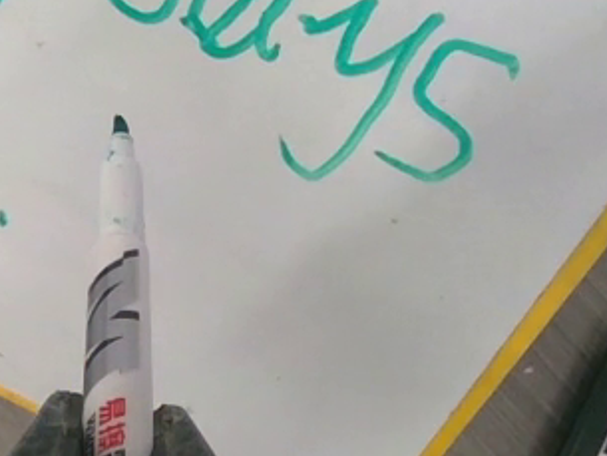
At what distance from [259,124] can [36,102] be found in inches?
2.92

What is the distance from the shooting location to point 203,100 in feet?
0.817

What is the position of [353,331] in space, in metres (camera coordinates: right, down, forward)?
(0.015, 0.034, 0.284)

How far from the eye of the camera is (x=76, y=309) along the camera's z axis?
0.320m

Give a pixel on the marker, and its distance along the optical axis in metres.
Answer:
(122, 295), 0.131 metres

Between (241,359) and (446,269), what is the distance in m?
0.086

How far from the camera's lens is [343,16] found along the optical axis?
22.3 centimetres

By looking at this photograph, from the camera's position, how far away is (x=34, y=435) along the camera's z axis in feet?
0.386

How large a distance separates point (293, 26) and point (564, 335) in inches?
9.60

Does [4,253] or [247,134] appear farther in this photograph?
[4,253]

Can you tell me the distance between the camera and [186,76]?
246 mm

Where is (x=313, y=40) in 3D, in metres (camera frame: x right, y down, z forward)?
(0.001, -0.047, 0.229)

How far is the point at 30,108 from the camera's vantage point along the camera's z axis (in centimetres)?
26.8

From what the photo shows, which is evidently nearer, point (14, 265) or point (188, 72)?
point (188, 72)

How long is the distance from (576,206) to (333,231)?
66 mm

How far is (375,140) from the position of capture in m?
0.241

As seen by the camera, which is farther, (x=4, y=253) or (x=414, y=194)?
(x=4, y=253)

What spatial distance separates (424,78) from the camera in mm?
227
